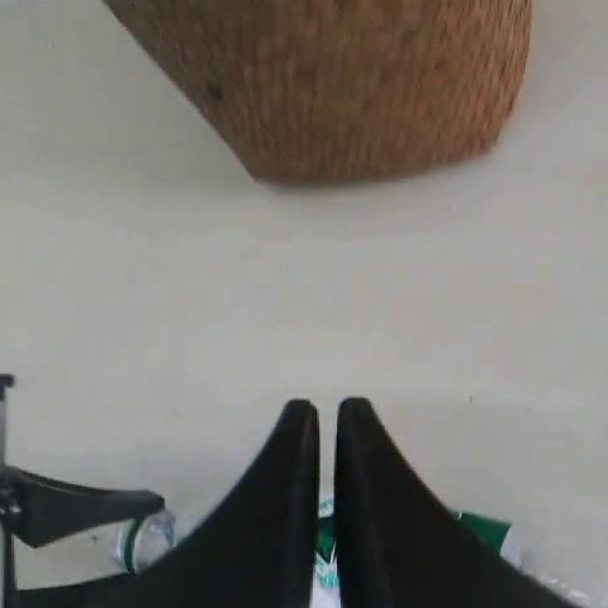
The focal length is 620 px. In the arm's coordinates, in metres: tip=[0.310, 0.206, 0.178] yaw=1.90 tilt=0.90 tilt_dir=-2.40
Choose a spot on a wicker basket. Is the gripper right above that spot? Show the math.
Wicker basket: pixel (321, 89)
Spot straight below the gripper: (516, 524)
Gap right in the picture: about -0.047 m
Gap up in the picture: about 0.183 m
Picture right, in the arm's axes = (cos(yaw), sin(yaw)) = (cos(1.90), sin(1.90)) = (-0.323, 0.946)
Picture up, in the arm's axes = (-sin(yaw), cos(yaw)) = (-0.946, -0.323)
Move = gap right * picture right + gap up * picture up = -0.047 * (-0.323, 0.946) + 0.183 * (-0.946, -0.323) = (-0.158, -0.104) m
Goal = tip + move = (0.310, 0.206) + (-0.158, -0.104) = (0.152, 0.102) m
Distance to move = sqrt((-0.158)^2 + (-0.104)^2) = 0.189 m
Lined up (within 0.02 m)? 0.189 >= 0.02, so no
